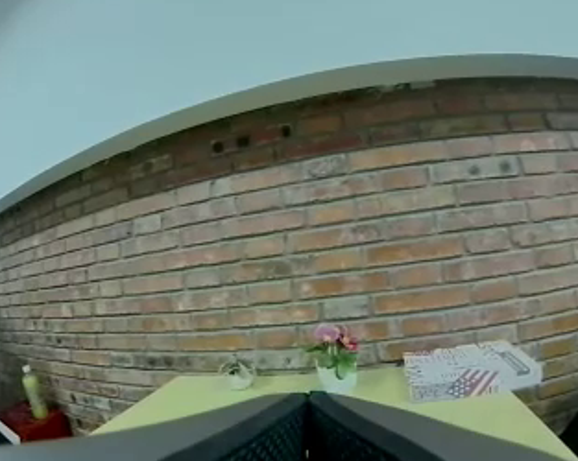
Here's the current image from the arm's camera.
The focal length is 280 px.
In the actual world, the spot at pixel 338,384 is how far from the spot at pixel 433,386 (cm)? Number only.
18.3

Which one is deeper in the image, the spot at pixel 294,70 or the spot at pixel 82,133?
spot at pixel 82,133

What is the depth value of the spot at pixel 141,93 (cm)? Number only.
66.9

